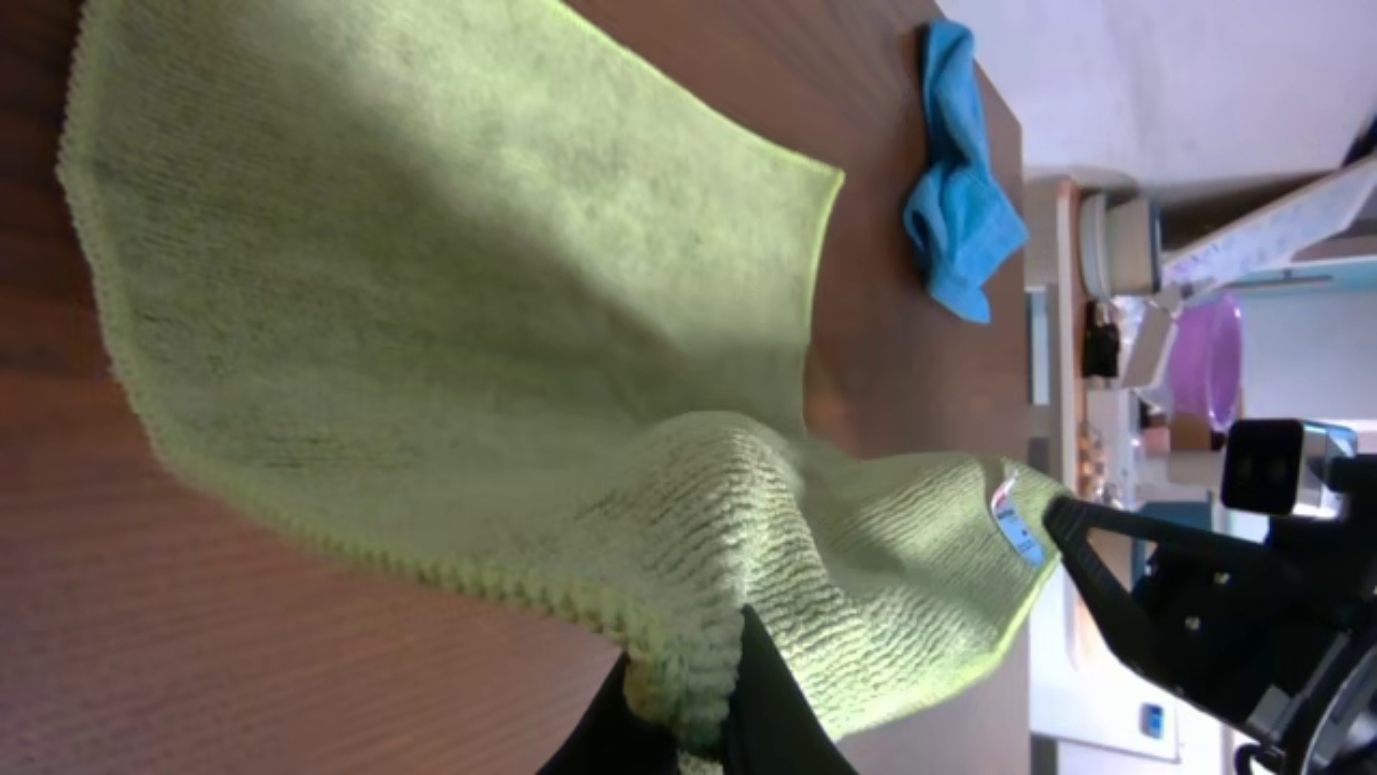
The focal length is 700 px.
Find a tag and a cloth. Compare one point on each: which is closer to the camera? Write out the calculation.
Tag: pixel (1016, 537), depth ≈ 25.1 cm
Cloth: pixel (452, 255), depth ≈ 20.3 cm
Compare the depths: 20.3 < 25.1
Answer: cloth
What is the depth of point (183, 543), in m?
0.150
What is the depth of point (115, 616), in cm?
14.1
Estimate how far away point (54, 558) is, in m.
0.133
